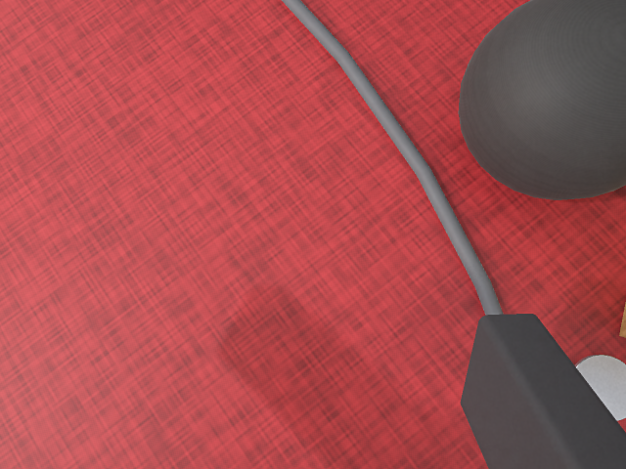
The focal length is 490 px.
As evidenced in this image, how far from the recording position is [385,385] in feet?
0.496

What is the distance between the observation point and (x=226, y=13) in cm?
18.0

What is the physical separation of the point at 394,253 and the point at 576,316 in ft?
0.190

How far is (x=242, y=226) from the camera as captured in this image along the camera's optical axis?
163 millimetres

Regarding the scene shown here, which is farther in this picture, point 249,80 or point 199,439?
point 249,80

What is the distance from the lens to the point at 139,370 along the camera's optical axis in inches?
6.03

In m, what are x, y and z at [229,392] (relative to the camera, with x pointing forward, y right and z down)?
(0.151, -0.026, 0.050)

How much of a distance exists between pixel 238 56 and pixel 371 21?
0.164ft

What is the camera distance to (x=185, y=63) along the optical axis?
176mm

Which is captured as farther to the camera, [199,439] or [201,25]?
[201,25]

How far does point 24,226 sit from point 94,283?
3.4 centimetres

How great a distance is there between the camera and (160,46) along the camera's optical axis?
178 mm

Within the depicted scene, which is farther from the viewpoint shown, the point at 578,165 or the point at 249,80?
the point at 249,80

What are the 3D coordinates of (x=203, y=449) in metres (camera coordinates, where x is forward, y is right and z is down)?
(0.148, -0.034, 0.066)

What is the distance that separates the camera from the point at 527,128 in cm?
12.2

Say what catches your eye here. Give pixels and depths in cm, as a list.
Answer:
- coin (611, 383): 14.9 cm
- ball (578, 95): 11.4 cm

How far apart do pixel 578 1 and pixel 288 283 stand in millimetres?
108

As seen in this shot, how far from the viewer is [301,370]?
0.153 m
